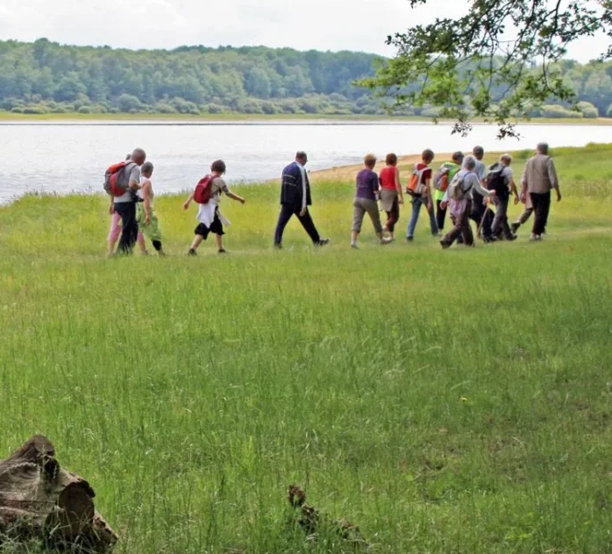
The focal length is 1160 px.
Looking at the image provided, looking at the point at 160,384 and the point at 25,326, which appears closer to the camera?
the point at 160,384

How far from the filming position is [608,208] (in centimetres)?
3104

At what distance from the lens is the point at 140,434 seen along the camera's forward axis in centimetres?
767

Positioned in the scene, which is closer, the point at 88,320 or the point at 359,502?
the point at 359,502

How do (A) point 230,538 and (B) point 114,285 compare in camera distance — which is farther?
(B) point 114,285

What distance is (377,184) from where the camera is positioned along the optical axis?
2132 centimetres

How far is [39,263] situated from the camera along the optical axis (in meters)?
18.4

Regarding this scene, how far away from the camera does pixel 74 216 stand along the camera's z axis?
31.0m

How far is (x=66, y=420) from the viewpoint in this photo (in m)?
8.09

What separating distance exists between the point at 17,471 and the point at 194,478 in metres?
1.99

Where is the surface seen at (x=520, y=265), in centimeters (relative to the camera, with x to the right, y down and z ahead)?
(306, -17, 1669)

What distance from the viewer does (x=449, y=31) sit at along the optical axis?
39.7 feet

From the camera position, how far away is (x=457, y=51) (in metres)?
12.2

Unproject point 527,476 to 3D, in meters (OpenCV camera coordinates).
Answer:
(1.36, 1.23, 7.26)

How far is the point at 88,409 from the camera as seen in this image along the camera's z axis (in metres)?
8.35

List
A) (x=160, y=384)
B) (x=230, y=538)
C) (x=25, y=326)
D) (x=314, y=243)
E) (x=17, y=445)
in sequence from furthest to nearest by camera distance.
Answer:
1. (x=314, y=243)
2. (x=25, y=326)
3. (x=160, y=384)
4. (x=17, y=445)
5. (x=230, y=538)

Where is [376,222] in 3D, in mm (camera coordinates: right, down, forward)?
(1315, -1023, 21651)

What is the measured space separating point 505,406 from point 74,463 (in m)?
3.34

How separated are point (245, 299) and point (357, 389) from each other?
14.1 ft

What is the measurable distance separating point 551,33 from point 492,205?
1045cm

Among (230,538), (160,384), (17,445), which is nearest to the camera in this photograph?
(230,538)

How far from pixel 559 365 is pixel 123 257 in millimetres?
10857

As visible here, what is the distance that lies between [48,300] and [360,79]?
4486 millimetres
